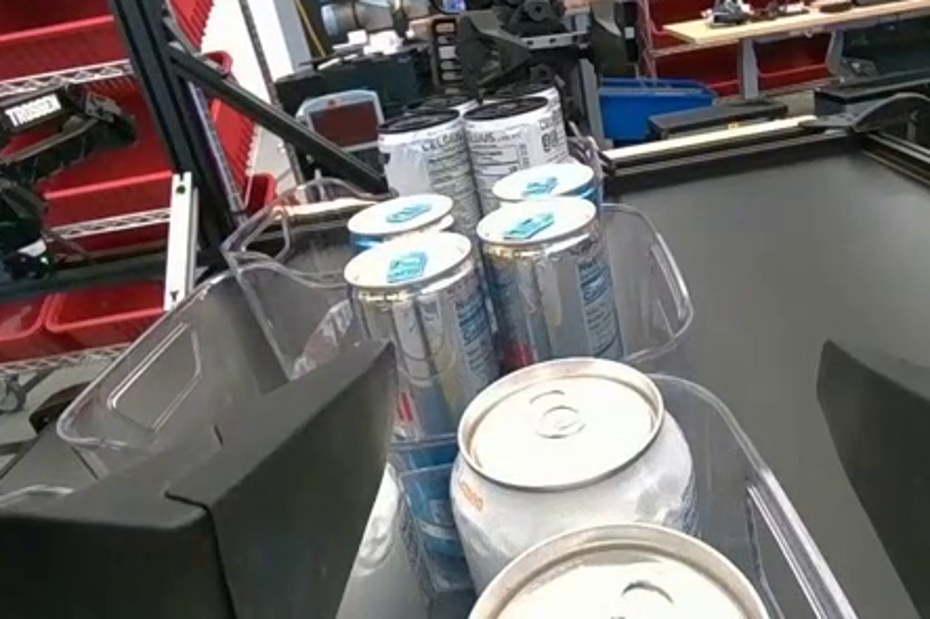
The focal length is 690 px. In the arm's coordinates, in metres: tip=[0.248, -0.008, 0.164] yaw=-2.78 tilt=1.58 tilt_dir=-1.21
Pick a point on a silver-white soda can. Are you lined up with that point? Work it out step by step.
Silver-white soda can: at (611, 569)
Where the gripper would land if it went straight down: (650, 601)
Gap right in the image: about -0.007 m
Gap up in the image: about 0.009 m
Image right, in the arm's axes = (cos(yaw), sin(yaw)) = (cos(-2.78), sin(-2.78)) = (-0.935, -0.354)
Image up, in the arm's axes = (-sin(yaw), cos(yaw)) = (0.354, -0.935)
Move = gap right * image right + gap up * image up = -0.007 * (-0.935, -0.354) + 0.009 * (0.354, -0.935) = (0.010, -0.006) m
Goal = tip + move = (0.248, -0.008) + (0.010, -0.006) = (0.258, -0.014) m
Length of the move = sqrt(0.010^2 + (-0.006)^2) = 0.012 m
Lined up (within 0.02 m)? 0.012 < 0.02, so yes
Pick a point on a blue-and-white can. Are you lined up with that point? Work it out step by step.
Blue-and-white can: at (540, 238)
Where the gripper would land if it went straight down: (650, 601)
Gap right in the image: about -0.020 m
Gap up in the image: about 0.167 m
Image right, in the arm's axes = (cos(yaw), sin(yaw)) = (cos(-2.78), sin(-2.78)) = (-0.935, -0.354)
Image up, in the arm's axes = (-sin(yaw), cos(yaw)) = (0.354, -0.935)
Move = gap right * image right + gap up * image up = -0.020 * (-0.935, -0.354) + 0.167 * (0.354, -0.935) = (0.078, -0.149) m
Goal = tip + move = (0.248, -0.008) + (0.078, -0.149) = (0.326, -0.157) m
Length of the move = sqrt(0.078^2 + (-0.149)^2) = 0.168 m
Lined up (within 0.02 m)? 0.168 >= 0.02, so no
